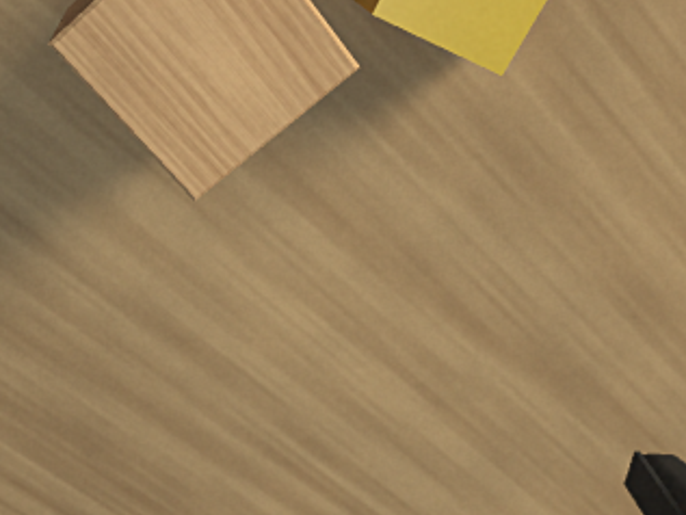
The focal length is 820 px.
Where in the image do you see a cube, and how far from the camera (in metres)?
(202,42), 0.164 metres

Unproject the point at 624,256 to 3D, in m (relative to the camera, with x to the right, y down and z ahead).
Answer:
(0.083, 0.000, 0.264)

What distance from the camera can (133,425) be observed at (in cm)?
25.6

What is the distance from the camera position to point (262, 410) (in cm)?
26.3

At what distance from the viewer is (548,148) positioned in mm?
243

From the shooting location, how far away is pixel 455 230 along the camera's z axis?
9.77 inches

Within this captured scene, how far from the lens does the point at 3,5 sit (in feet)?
0.64

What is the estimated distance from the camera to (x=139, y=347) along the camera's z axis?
0.24 metres

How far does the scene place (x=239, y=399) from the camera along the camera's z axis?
0.851 ft

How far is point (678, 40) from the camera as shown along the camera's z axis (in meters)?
0.24
